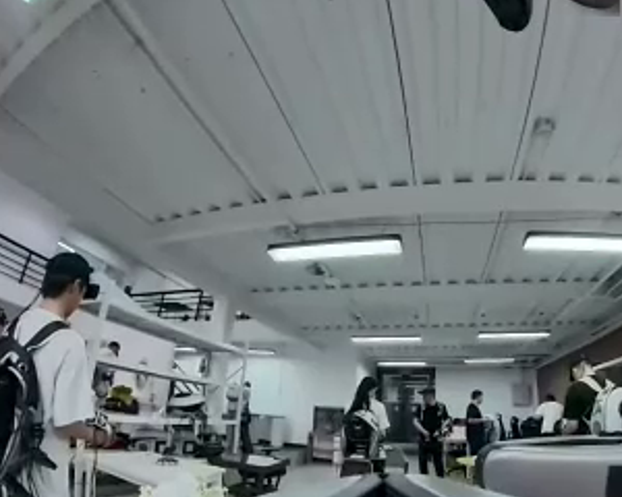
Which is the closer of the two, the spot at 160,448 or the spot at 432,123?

The spot at 432,123 sits closer.

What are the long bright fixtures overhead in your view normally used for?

They are used to light up the room.

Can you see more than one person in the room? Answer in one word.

Yes

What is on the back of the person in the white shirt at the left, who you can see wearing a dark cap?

A black backpack.

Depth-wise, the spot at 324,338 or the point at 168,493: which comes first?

The point at 168,493.

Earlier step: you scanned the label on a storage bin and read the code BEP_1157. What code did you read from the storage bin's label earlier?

The code I read from the storage bin's label was BEP_1157.

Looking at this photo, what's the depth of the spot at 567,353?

It's roughly 3.91 m from the lens.

